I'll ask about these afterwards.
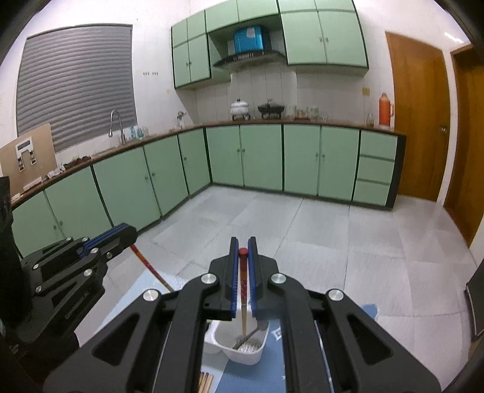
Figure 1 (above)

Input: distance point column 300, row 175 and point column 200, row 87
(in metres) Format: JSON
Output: {"result_m": 1.91}
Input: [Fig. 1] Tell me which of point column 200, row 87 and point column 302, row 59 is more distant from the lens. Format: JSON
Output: {"result": "point column 200, row 87"}
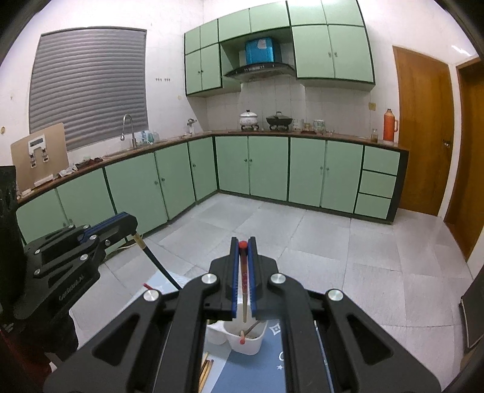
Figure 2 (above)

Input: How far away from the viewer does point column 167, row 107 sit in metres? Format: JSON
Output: {"result_m": 2.04}
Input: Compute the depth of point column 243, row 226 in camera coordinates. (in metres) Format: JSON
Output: {"result_m": 1.68}
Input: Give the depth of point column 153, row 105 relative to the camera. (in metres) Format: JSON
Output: {"result_m": 1.87}
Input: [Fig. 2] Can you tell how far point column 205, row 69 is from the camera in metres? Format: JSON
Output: {"result_m": 1.92}
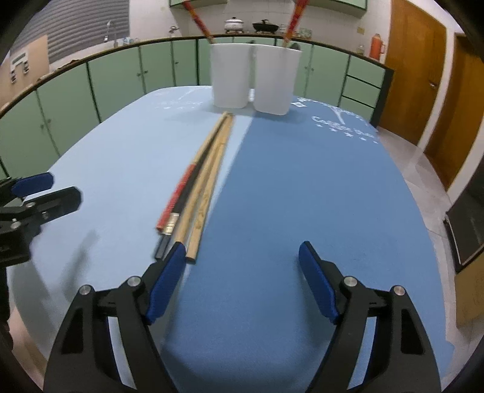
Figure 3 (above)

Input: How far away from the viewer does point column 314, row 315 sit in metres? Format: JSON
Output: {"result_m": 0.09}
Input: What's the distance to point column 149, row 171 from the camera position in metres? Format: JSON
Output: {"result_m": 0.18}
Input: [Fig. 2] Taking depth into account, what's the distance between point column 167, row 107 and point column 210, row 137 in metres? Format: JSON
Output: {"result_m": 0.73}
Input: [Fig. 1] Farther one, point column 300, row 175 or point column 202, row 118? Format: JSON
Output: {"result": "point column 202, row 118"}
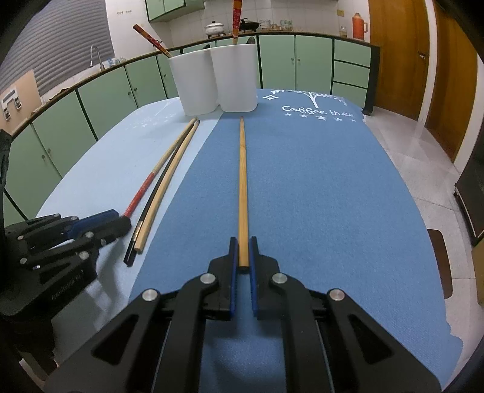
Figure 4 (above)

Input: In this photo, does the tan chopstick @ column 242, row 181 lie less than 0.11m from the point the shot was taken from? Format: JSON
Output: {"result": false}
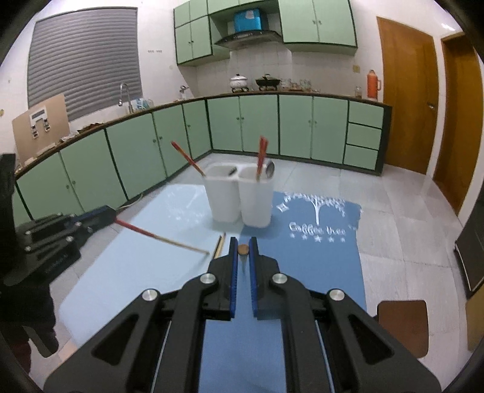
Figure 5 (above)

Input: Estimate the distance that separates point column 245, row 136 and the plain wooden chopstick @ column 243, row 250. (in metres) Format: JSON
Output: {"result_m": 2.16}
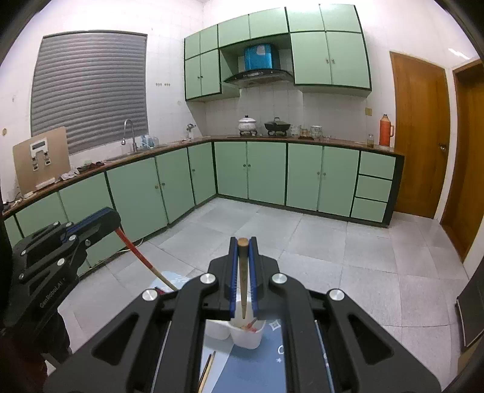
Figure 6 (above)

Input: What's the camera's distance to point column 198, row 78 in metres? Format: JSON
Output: {"result_m": 2.05}
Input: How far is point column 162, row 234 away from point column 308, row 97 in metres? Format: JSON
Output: {"result_m": 2.24}
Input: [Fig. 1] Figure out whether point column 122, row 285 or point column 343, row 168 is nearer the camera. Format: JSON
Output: {"result": "point column 122, row 285"}
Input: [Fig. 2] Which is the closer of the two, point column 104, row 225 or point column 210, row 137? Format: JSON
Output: {"result": "point column 104, row 225"}
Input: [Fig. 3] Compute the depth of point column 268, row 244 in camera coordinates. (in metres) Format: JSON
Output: {"result_m": 0.13}
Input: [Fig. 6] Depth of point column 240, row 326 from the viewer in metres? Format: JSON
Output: {"result_m": 0.31}
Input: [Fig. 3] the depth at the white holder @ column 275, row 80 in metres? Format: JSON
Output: {"result_m": 0.25}
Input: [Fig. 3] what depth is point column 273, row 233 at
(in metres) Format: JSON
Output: {"result_m": 0.14}
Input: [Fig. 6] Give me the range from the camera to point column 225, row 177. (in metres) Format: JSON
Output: {"result_m": 2.31}
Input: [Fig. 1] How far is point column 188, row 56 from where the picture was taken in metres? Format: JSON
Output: {"result_m": 1.78}
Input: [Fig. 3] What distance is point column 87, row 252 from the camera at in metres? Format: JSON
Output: {"result_m": 0.11}
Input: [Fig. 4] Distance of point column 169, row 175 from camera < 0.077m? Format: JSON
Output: {"result": false}
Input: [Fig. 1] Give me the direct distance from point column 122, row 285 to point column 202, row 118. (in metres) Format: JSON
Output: {"result_m": 2.44}
